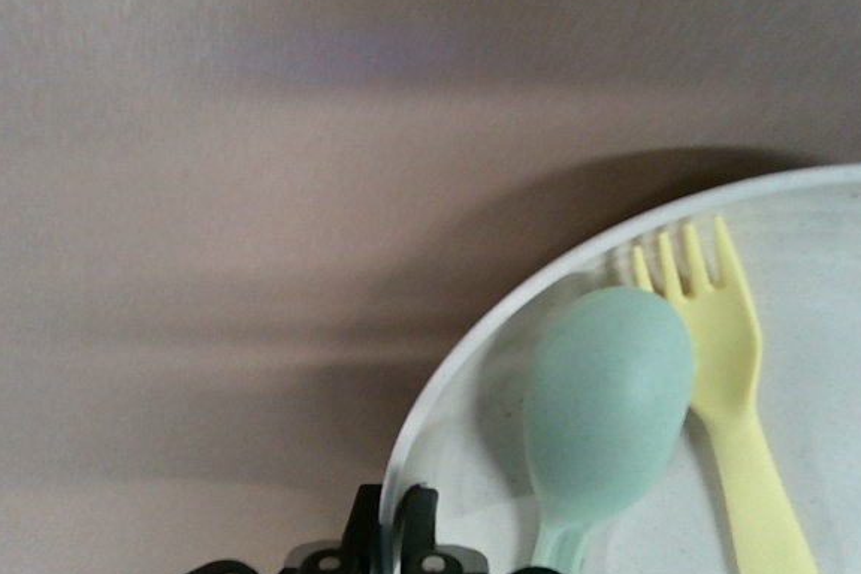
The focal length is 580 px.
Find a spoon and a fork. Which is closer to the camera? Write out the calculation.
Spoon: at (612, 377), depth ≈ 12.5 cm
Fork: at (775, 559), depth ≈ 17.0 cm
Compare the depths: 12.5 < 17.0
Closer to the camera: spoon
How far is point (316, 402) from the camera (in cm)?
16.2
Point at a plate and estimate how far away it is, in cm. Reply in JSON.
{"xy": [818, 233], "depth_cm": 12.8}
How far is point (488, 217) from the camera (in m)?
0.133
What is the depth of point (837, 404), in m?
0.151
